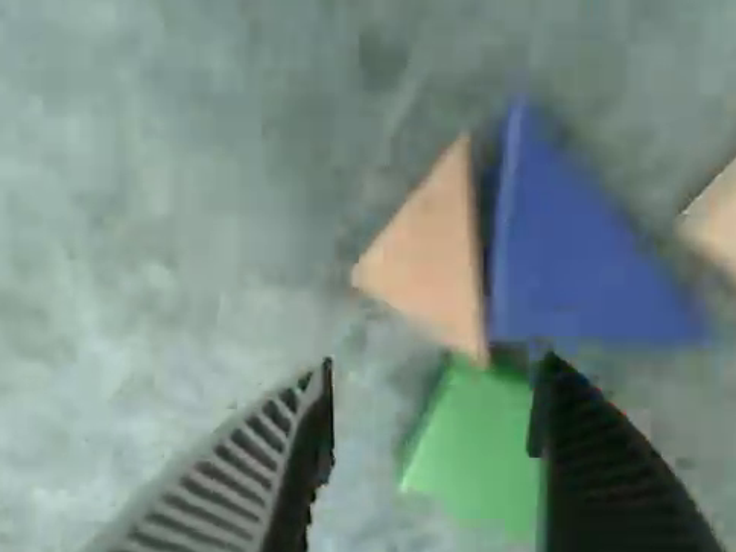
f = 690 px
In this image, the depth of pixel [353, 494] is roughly 165 mm.
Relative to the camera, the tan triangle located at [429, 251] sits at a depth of 126 mm.
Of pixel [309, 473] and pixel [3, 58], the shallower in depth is pixel [309, 473].
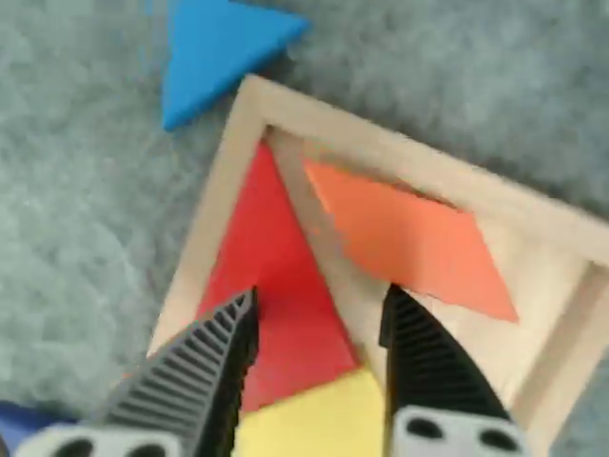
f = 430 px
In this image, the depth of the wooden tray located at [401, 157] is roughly 116 mm.
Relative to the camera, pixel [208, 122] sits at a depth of 128 mm.
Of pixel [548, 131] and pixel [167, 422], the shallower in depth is pixel [167, 422].
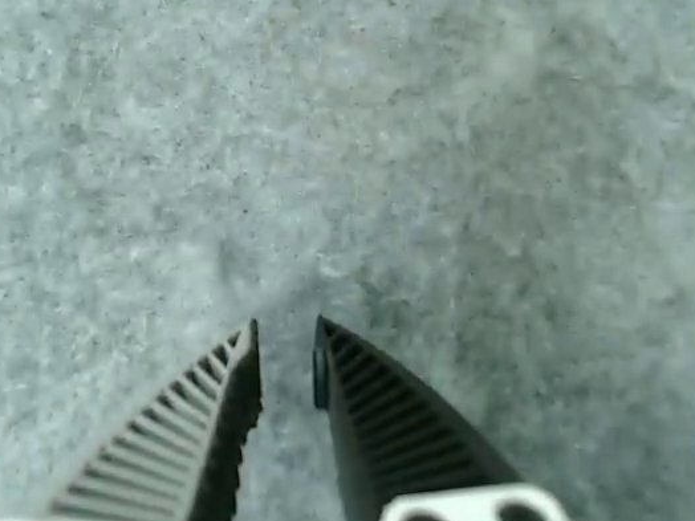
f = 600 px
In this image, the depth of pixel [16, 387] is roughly 149 mm.
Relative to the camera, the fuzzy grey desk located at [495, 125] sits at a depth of 159 mm.
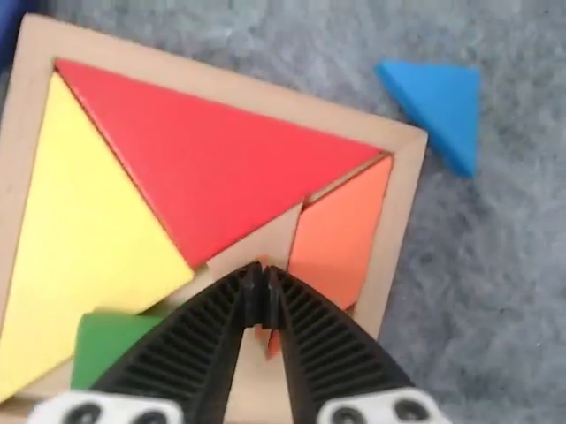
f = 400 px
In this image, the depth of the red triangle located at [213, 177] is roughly 121 mm.
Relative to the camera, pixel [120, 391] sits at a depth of 77 mm.
